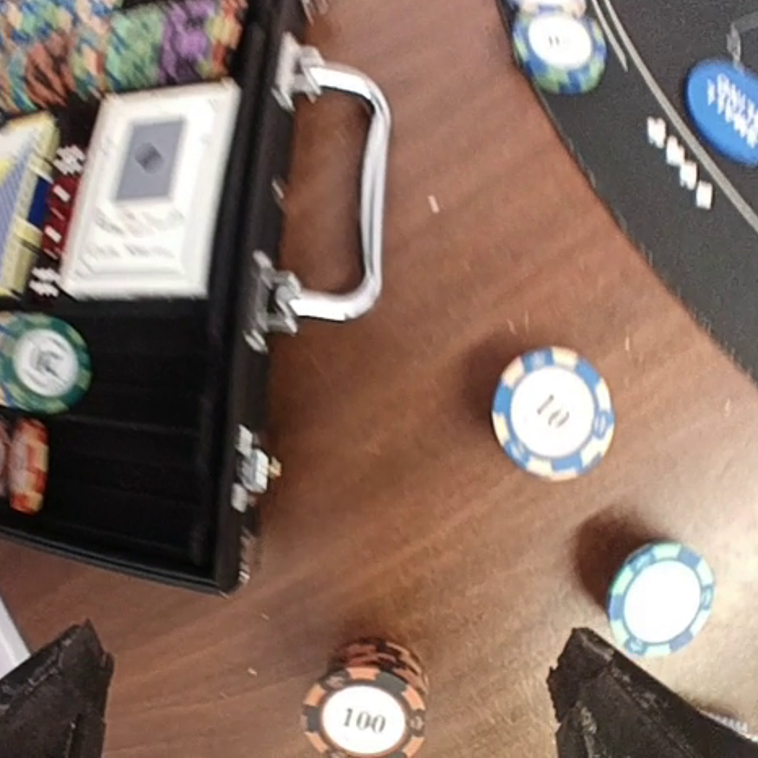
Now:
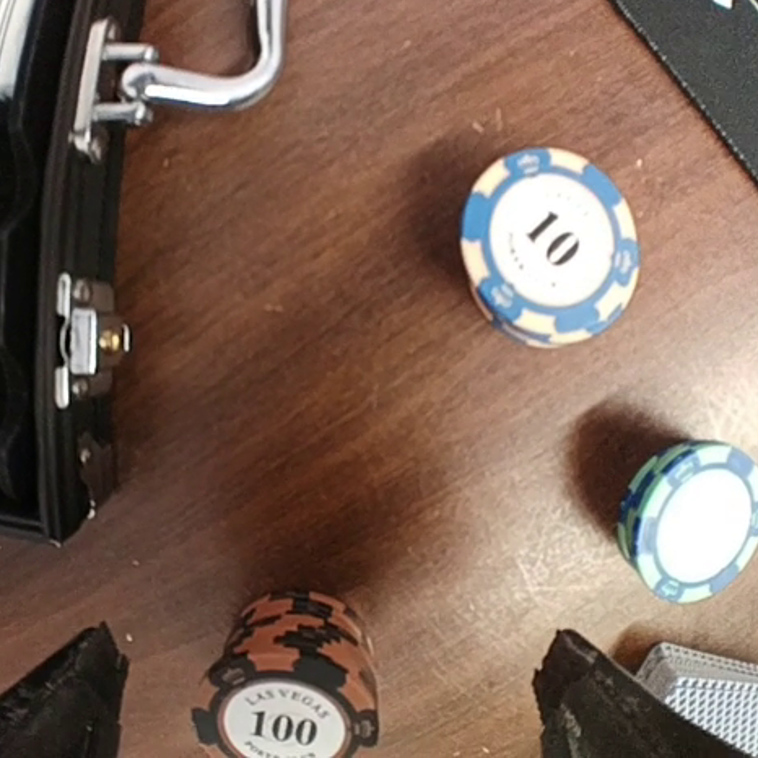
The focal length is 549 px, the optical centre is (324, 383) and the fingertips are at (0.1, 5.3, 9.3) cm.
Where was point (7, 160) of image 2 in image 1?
[193, 338]
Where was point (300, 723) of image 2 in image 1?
[375, 717]
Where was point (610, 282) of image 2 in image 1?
[591, 438]
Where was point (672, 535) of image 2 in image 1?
[636, 607]
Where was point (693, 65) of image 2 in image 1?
[675, 259]
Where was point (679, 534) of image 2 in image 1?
[642, 606]
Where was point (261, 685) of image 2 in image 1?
[352, 689]
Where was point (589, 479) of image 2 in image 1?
[585, 569]
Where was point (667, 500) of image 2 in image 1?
[631, 582]
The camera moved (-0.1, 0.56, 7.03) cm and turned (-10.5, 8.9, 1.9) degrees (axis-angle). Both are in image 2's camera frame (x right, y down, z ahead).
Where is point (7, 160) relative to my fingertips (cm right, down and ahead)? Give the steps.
In image 1: (193, 338)
Lens distortion: too large to triangulate
Depth by eye: about 12.2 cm
Right of the camera: about -8.5 cm
Down from the camera: about -6.0 cm
Offset = (right, down, depth) - fingertips = (-8.5, -6.0, 12.2) - (0.1, 5.3, 9.3) = (-8.6, -11.3, 2.9) cm
Between the fingers? no
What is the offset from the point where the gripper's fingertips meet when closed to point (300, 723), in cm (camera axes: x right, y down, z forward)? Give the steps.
In image 1: (375, 717)
Lens distortion: too large to triangulate
Depth by eye: about 9.9 cm
Right of the camera: about -0.5 cm
Down from the camera: about 7.0 cm
Offset = (right, down, depth) - fingertips = (-0.5, 7.0, 9.9) - (0.1, 5.3, 9.3) = (-0.6, 1.7, 0.6) cm
Between the fingers? maybe
